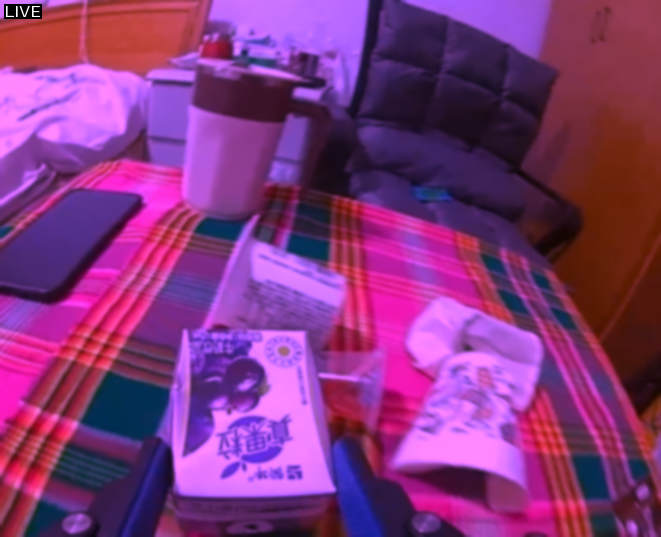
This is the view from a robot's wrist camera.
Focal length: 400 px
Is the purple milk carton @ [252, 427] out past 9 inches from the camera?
nope
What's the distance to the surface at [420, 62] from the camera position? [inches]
29.3 inches
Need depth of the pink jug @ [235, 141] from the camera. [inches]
12.2 inches
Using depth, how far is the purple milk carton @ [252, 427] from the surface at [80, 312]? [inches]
5.9 inches
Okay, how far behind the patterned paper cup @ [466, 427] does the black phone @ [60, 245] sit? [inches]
3.0 inches
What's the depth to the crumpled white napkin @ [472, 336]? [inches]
9.3 inches
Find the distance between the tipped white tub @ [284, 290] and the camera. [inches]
7.8 inches
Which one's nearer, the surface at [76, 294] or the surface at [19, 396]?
the surface at [19, 396]
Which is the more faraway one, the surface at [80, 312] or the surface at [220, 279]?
the surface at [220, 279]
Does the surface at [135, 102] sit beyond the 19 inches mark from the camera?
yep
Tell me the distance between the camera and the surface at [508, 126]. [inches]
31.7 inches
